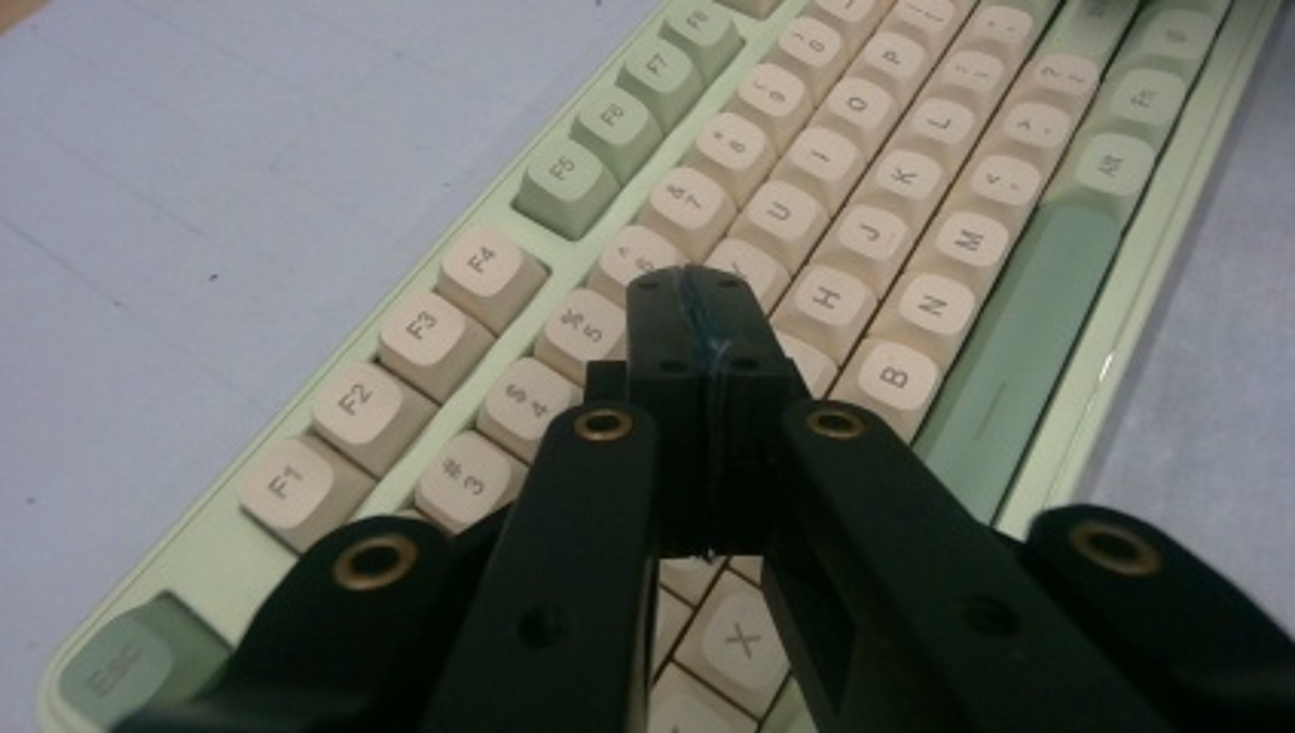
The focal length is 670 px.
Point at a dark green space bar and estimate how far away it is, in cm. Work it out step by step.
Pixel: (978, 432)
Edges: (977, 333), (1058, 374)
Span in the image = sqrt((1058 - 977)^2 + (374 - 333)^2) = 91 px
Actual span ≈ 1.7 cm
Depth = focal length * actual span / span in the image = 670 * 1.7 / 91 = 12.5 cm
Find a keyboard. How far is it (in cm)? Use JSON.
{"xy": [930, 160], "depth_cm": 15.0}
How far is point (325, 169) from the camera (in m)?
0.210
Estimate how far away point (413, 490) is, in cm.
12.6
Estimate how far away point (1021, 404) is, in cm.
12.5
